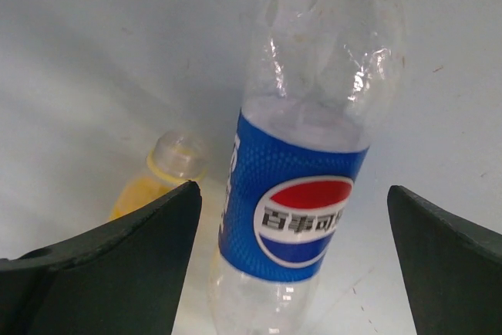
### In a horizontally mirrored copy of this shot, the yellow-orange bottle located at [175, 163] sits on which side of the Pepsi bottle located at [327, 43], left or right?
right

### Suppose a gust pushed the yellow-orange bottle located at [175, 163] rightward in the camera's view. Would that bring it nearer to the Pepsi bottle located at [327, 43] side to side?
yes

